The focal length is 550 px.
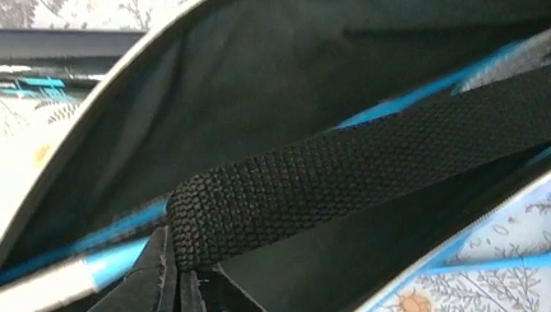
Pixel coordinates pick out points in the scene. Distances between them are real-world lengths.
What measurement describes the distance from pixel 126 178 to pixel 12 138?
25.0cm

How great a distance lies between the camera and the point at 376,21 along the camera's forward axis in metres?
0.308

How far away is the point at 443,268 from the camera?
0.429 metres

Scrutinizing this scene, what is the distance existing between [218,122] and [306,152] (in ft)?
0.646

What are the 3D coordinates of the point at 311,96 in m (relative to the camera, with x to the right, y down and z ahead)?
(0.019, -0.033, 0.318)

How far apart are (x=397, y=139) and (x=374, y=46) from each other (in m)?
0.182

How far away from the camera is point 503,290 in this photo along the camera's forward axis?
42.3 cm

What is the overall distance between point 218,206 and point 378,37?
21.0 cm

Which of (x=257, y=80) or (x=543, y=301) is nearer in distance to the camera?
(x=257, y=80)

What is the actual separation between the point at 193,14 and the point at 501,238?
0.279 meters

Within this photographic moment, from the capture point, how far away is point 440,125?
14.4 cm

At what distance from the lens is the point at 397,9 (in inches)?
11.98

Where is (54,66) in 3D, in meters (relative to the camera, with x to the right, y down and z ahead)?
(-0.183, -0.074, 0.435)

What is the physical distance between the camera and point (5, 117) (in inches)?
20.24

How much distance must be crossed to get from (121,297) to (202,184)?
42mm

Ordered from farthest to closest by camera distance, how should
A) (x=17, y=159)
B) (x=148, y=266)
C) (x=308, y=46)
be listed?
(x=17, y=159), (x=308, y=46), (x=148, y=266)

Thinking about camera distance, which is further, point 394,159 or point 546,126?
point 546,126

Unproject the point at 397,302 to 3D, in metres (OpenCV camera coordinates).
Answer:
(0.089, 0.110, 0.431)

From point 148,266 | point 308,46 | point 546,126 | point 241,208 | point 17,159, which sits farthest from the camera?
point 17,159

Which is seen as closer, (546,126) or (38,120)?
(546,126)

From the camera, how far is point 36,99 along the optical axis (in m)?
0.512

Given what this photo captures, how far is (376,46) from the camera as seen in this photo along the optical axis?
0.311 metres

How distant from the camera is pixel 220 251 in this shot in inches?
4.61
